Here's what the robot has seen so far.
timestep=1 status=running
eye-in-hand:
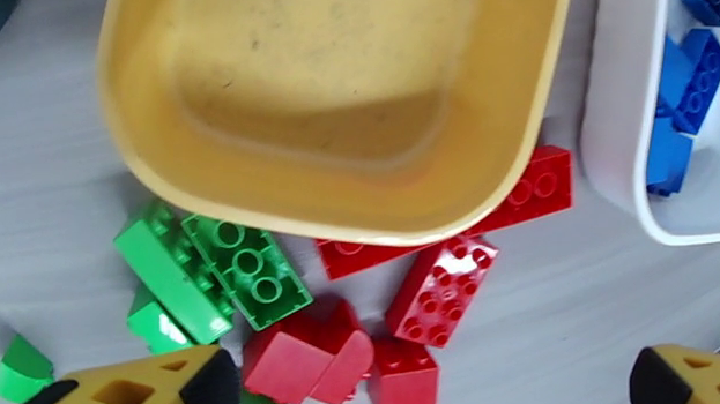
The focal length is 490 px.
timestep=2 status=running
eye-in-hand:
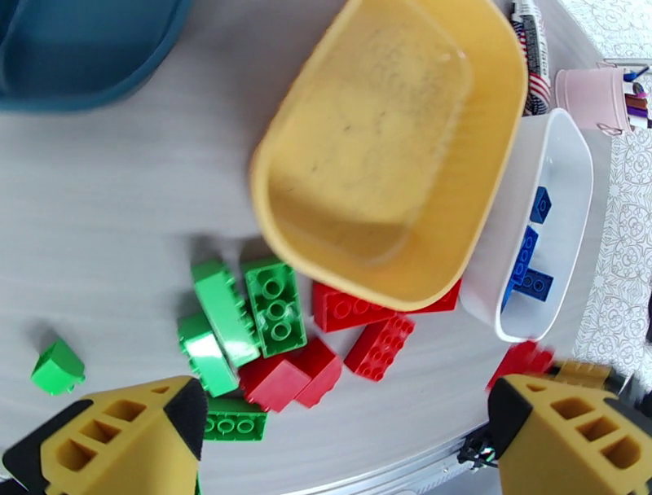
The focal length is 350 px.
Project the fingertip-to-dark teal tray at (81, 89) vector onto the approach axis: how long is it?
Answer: Around 11.3 centimeters
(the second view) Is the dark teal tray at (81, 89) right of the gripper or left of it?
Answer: Left
